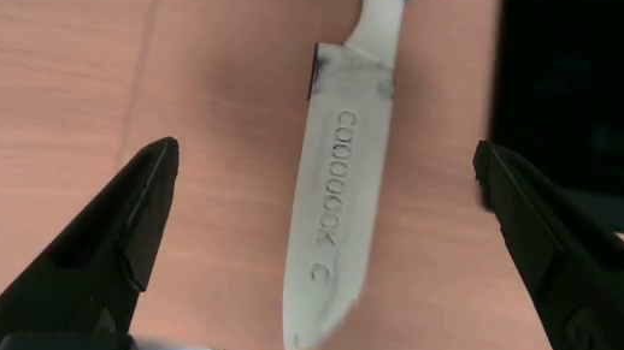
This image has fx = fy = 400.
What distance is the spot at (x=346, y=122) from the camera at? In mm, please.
206
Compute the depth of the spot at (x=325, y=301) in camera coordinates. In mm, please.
198
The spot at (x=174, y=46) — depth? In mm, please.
228
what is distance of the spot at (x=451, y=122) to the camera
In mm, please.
220
